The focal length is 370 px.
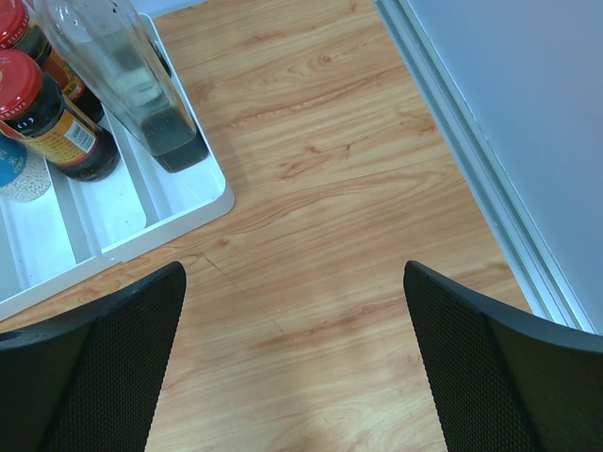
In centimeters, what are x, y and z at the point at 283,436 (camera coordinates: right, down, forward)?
(-1.3, 18.9, 32.2)

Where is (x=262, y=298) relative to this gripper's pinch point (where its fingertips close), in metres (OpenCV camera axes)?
(-0.033, 0.053, 0.211)

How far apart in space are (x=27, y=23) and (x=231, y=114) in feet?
0.657

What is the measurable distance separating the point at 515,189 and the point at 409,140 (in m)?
0.146

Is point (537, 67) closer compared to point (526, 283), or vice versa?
point (537, 67)

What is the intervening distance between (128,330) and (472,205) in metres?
0.357

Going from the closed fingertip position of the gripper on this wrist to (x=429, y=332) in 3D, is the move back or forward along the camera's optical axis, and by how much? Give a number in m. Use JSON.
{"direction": "back", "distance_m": 0.024}

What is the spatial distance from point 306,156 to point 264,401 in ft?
0.823

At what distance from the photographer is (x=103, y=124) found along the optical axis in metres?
0.432

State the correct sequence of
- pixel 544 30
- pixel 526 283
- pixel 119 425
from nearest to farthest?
pixel 119 425
pixel 544 30
pixel 526 283

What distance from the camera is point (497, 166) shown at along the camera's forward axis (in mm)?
436

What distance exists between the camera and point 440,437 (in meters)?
0.312

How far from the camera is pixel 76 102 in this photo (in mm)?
395

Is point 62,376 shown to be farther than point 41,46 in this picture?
No

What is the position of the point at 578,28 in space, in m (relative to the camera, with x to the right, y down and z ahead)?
(0.225, -0.156, 0.288)

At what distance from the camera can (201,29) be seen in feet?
1.547

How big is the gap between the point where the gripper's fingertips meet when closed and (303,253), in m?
0.222

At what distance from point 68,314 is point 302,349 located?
276 millimetres

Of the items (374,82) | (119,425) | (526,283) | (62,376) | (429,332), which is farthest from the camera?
(374,82)

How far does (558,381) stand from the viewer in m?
0.063

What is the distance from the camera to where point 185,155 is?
0.385m

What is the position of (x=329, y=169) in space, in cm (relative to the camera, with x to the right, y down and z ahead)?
(3.5, -5.9, 39.7)

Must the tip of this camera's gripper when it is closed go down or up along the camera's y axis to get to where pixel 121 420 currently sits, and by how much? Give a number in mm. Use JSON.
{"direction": "down", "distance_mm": 32}

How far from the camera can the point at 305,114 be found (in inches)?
16.57

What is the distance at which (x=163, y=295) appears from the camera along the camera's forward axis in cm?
12.7

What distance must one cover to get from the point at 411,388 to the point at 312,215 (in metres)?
0.188

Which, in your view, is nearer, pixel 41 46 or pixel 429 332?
pixel 429 332
